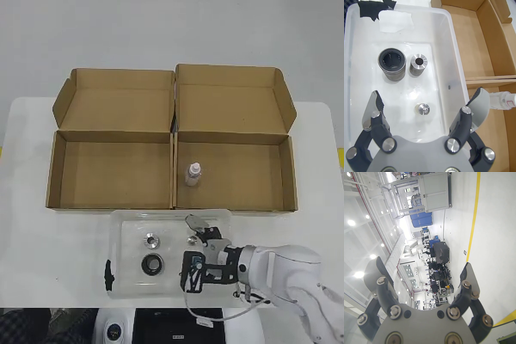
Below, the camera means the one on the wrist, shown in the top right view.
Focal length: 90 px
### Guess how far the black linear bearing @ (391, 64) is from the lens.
I'd estimate 187 mm.

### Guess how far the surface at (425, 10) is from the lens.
I'd estimate 162 mm.

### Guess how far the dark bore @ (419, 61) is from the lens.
I'd estimate 196 mm.

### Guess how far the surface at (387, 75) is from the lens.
I'd estimate 173 mm.

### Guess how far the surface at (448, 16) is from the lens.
I'd estimate 176 mm.

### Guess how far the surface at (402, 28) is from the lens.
I'd estimate 189 mm.

